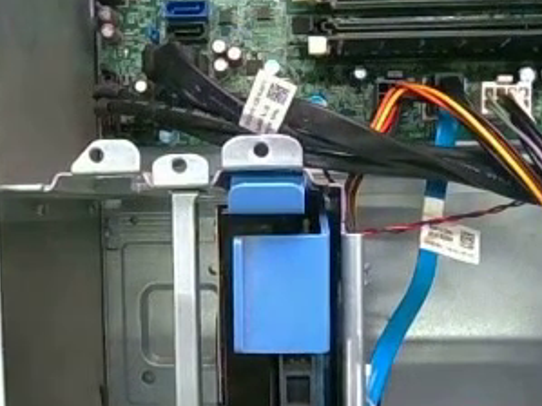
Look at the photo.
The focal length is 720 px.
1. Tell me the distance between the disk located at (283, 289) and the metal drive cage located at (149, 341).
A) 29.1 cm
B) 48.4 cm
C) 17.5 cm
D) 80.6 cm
C
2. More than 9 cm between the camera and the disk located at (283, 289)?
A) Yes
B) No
A
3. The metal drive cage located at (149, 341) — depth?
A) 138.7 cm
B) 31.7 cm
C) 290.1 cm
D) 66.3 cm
B
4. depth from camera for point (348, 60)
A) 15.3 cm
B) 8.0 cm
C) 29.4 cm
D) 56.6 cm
C
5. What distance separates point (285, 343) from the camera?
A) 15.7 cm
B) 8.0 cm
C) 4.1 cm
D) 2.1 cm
A
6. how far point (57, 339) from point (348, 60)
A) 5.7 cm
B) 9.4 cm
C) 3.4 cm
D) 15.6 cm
D
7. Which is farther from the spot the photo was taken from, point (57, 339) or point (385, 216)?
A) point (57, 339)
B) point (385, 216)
B
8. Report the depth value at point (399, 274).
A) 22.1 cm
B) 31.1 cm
B
